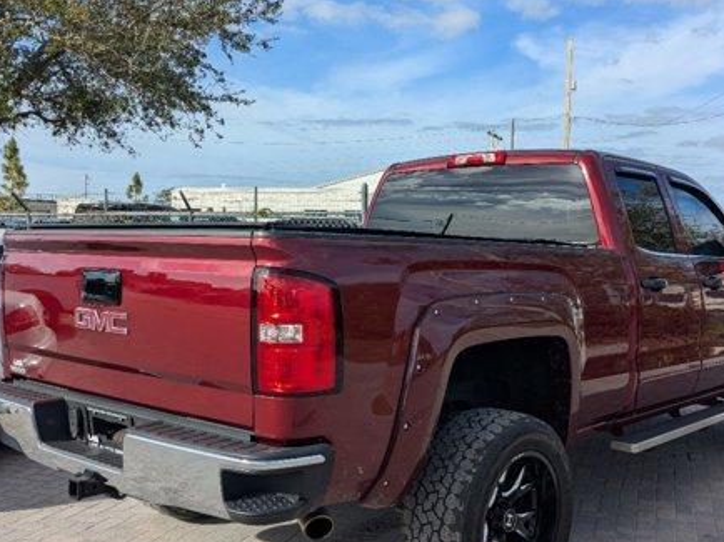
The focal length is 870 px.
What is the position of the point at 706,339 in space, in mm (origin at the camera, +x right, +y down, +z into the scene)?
(1989, 395, 4927)

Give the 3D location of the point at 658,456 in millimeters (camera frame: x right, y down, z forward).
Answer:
(2102, 1315, 6060)

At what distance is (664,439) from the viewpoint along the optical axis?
14.3 feet

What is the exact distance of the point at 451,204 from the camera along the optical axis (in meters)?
4.92

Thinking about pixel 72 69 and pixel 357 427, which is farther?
pixel 72 69

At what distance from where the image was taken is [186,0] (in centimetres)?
1650

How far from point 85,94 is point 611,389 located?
15.8 meters

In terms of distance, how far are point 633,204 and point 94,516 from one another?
3.36m

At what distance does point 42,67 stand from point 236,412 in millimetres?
15714

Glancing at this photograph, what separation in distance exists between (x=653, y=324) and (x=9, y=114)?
1541 cm

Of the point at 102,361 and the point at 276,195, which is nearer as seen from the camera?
the point at 102,361

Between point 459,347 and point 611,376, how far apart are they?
4.20 ft

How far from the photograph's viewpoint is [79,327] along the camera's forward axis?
348cm

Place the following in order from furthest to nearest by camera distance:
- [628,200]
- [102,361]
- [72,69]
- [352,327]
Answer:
[72,69], [628,200], [102,361], [352,327]

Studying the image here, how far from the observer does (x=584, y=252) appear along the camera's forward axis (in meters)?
3.96

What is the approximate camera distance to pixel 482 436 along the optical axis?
10.8 feet

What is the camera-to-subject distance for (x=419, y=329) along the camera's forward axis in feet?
9.94

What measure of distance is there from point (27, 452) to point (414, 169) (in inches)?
105

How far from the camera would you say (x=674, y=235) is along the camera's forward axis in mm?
4891

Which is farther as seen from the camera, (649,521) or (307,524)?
(649,521)

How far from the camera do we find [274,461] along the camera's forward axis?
8.83 feet

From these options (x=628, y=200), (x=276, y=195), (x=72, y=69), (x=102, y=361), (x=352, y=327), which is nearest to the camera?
(x=352, y=327)

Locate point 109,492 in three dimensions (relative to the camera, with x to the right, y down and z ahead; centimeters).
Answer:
(-100, 89, 353)
